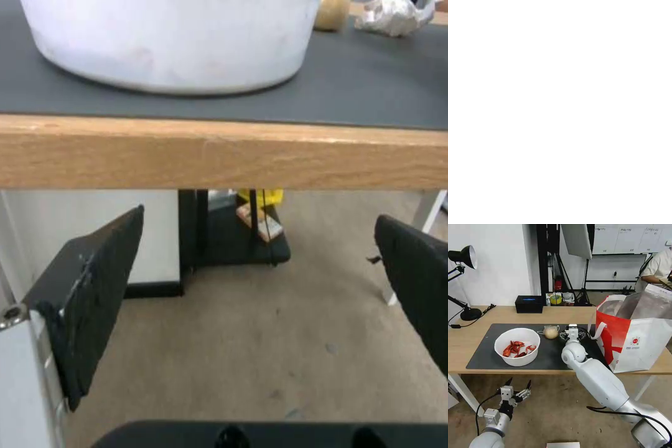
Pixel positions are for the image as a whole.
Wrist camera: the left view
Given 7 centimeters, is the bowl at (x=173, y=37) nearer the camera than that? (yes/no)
No

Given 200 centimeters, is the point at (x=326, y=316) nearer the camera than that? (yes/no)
Yes

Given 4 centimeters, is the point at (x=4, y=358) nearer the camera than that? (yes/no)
No

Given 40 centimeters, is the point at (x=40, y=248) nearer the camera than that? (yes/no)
No

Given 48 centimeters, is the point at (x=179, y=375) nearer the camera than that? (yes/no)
No

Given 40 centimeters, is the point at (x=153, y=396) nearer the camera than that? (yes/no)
No

